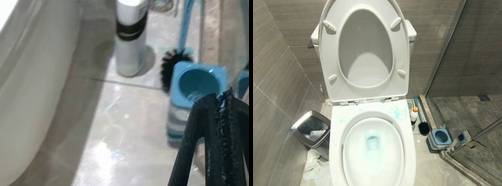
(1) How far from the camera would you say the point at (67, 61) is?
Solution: Looks like 35 inches.
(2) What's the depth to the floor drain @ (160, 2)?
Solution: The floor drain @ (160, 2) sits about 39 inches away.
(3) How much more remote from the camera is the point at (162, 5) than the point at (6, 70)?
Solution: Around 20 inches deeper.
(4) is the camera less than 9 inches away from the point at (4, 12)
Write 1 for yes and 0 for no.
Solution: 0
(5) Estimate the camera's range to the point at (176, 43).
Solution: Close to 37 inches.
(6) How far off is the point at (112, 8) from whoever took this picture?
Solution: Depth: 39 inches.
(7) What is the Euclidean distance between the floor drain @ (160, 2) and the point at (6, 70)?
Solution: The distance is about 24 inches.
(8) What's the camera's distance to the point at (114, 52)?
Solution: About 36 inches from the camera.
